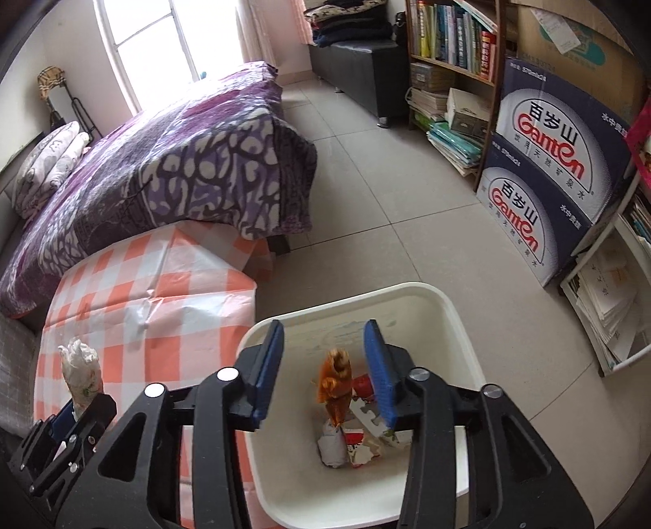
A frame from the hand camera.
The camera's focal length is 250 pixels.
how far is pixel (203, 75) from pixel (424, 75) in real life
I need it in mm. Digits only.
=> 2110
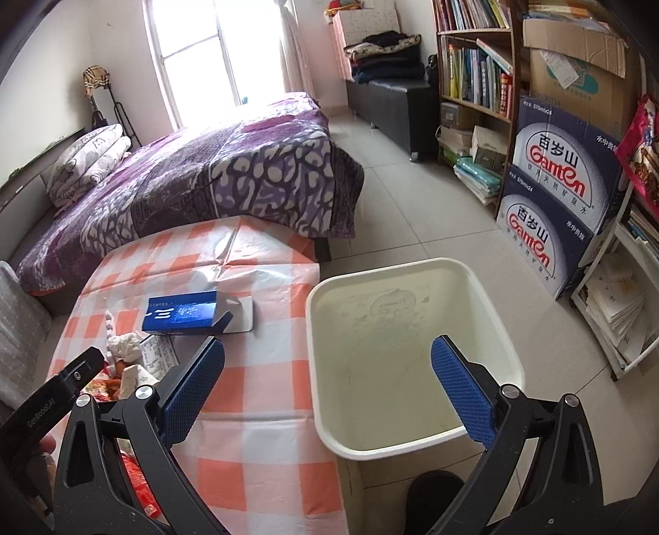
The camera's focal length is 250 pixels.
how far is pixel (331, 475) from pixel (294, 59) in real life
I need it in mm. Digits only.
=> 2522
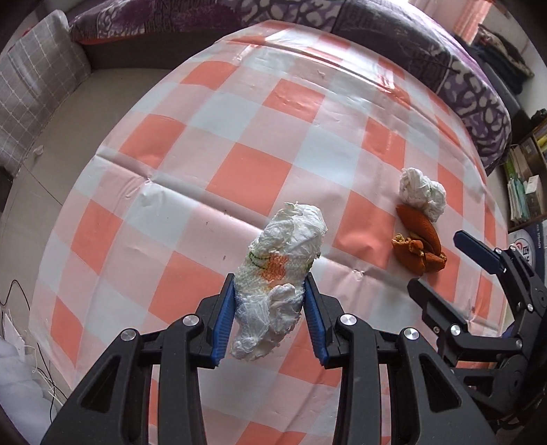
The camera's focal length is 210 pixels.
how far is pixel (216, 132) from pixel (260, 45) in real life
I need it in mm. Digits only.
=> 180
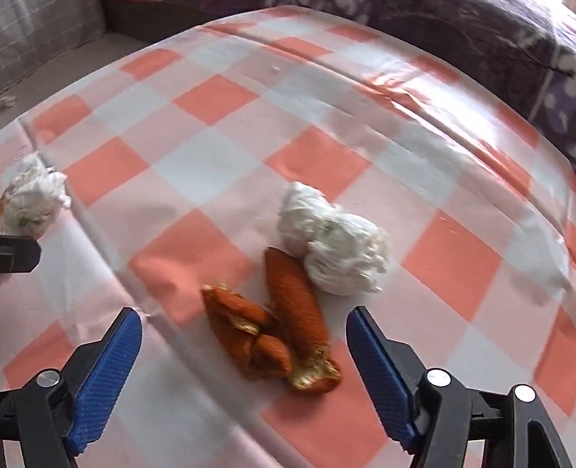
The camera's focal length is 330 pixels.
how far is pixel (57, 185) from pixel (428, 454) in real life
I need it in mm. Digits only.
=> 178
